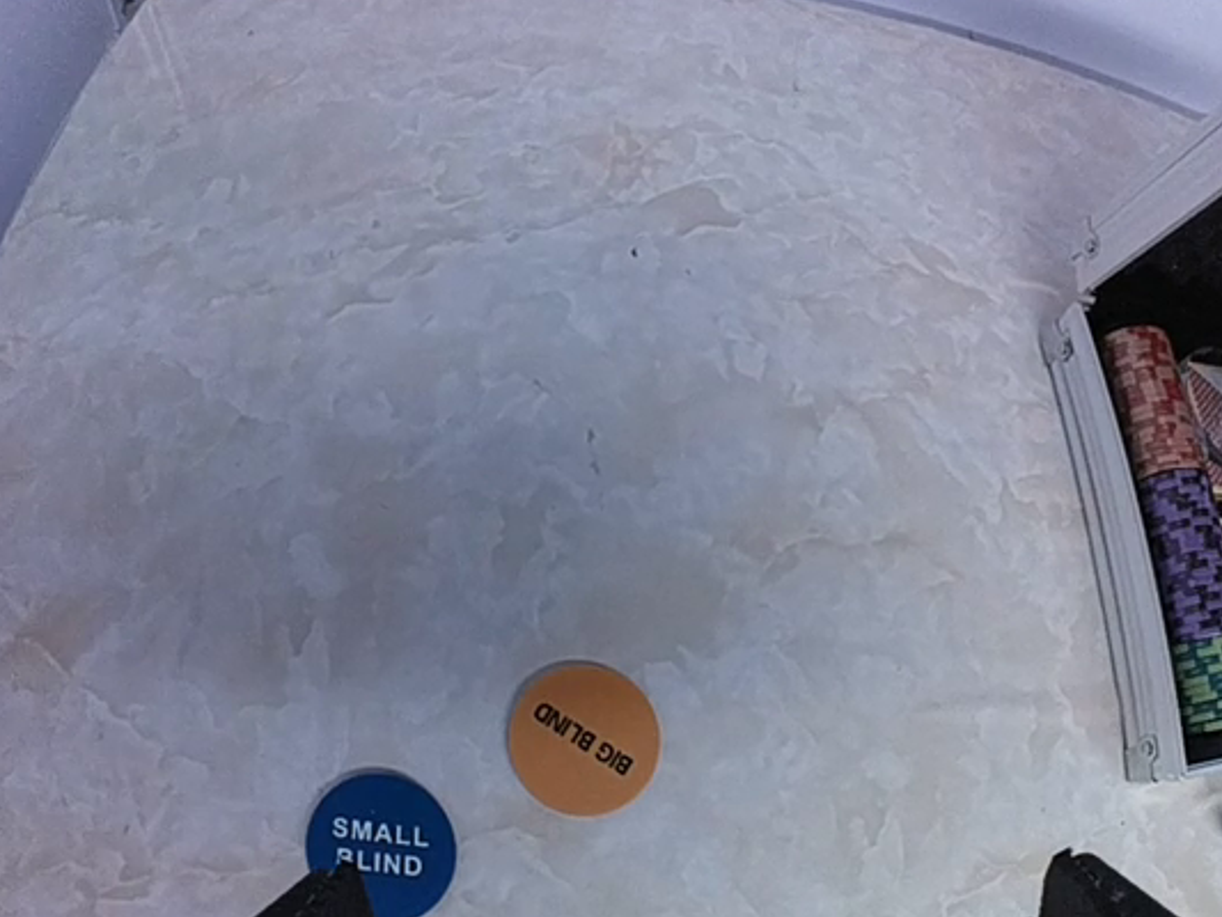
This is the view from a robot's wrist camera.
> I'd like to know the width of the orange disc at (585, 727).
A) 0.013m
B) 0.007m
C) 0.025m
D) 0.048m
D
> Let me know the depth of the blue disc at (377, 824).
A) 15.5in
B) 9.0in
B
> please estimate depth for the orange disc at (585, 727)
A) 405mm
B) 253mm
B
